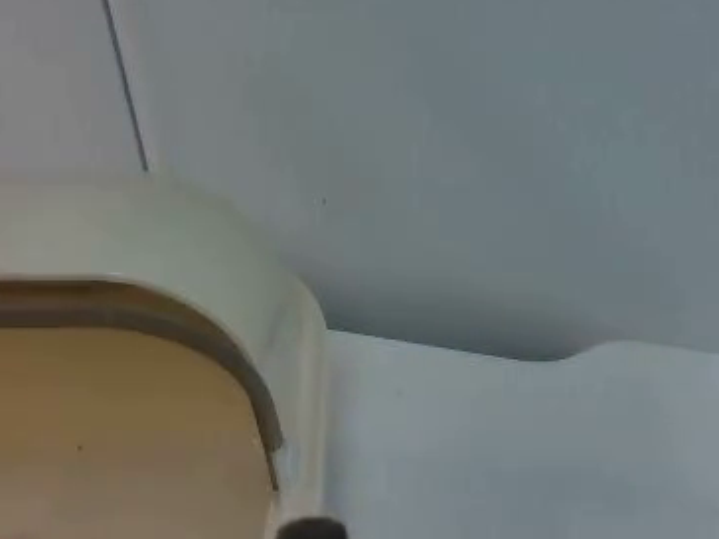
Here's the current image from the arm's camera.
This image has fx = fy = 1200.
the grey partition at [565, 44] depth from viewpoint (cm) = 57.9
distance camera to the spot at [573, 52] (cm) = 58.2
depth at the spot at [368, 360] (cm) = 72.7
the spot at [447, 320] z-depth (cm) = 76.0
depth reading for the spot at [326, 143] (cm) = 66.7
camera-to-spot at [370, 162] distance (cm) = 67.1
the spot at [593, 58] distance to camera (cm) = 58.1
